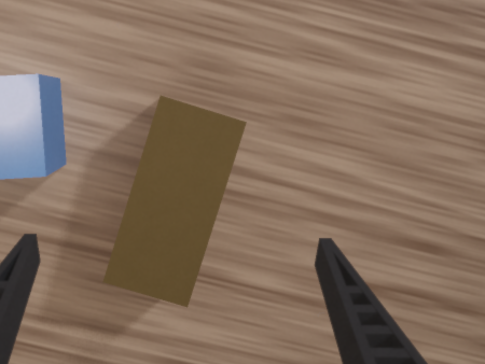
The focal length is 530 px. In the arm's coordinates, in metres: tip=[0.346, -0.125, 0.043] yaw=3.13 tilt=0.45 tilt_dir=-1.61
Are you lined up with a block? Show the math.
Block: pixel (173, 201)
Going straight down, the gripper lands at: (176, 215)
Offset right in the image: about -0.001 m
Offset up in the image: about 0.005 m
Image right, in the arm's axes = (cos(yaw), sin(yaw)) = (cos(3.13), sin(3.13)) = (-1.000, 0.012)
Image up, in the arm's axes = (-sin(yaw), cos(yaw)) = (-0.012, -1.000)
Move = offset right * image right + offset up * image up = -0.001 * (-1.000, 0.012) + 0.005 * (-0.012, -1.000) = (0.001, -0.005) m
New position = tip + move = (0.346, -0.125) + (0.001, -0.005) = (0.347, -0.130) m
Distance to move = sqrt(0.001^2 + (-0.005)^2) = 0.005 m
Lined up (within 0.02 m)? 0.005 < 0.02, so yes
